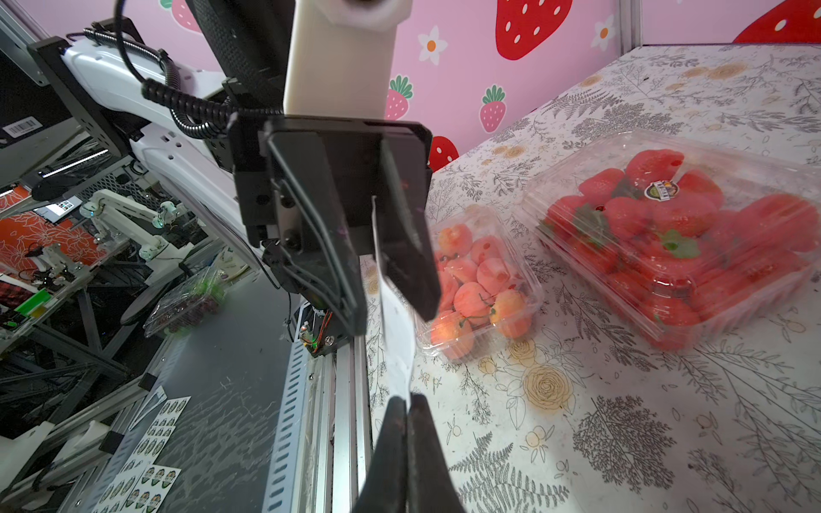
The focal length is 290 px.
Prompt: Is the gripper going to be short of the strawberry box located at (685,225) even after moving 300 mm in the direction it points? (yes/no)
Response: no

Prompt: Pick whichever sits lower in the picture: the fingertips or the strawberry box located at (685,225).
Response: the fingertips

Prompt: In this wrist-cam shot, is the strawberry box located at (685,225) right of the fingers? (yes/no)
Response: yes

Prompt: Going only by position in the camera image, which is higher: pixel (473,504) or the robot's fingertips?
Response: the robot's fingertips

